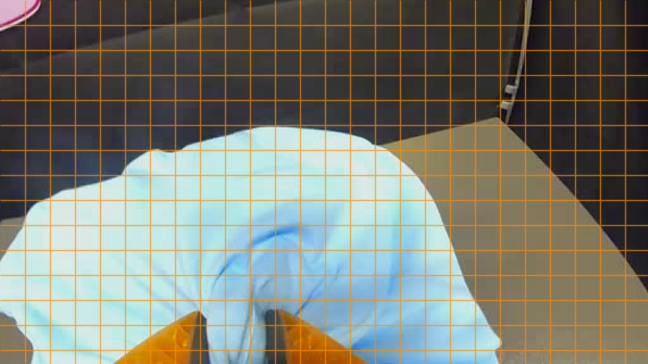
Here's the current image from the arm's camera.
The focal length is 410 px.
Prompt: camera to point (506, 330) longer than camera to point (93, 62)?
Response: No.

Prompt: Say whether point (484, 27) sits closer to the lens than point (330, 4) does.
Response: No.

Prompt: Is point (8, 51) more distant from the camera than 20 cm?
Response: Yes.

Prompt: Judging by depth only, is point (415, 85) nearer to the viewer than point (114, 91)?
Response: No.

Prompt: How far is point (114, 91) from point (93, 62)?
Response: Roughly 6.0 cm.

